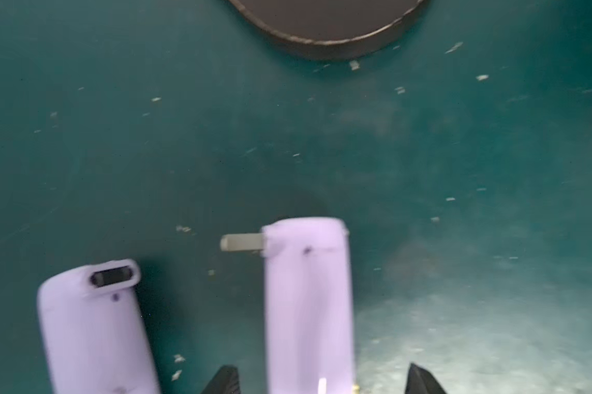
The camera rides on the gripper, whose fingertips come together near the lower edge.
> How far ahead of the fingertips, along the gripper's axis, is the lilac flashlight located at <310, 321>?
Looks like 3.5 cm.
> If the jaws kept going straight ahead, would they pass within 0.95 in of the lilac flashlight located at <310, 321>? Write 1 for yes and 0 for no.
1
